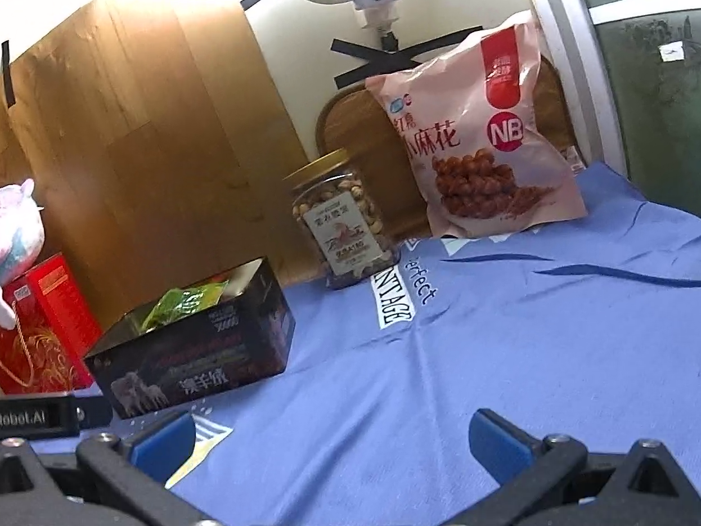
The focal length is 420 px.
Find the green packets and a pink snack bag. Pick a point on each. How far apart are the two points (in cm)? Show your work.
Green packets: pixel (182, 301), depth ≈ 41.5 cm
Pink snack bag: pixel (477, 132), depth ≈ 39.8 cm
Gap across the image ≈ 35.9 cm
Depth gap = 41.5 - 39.8 = 1.7 cm
Total distance = √(gap across the image² + depth gap²) = √(35.9² + 1.7²) = 35.9 cm
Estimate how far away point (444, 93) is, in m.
0.411
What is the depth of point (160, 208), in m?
0.570
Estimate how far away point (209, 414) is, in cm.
36.3
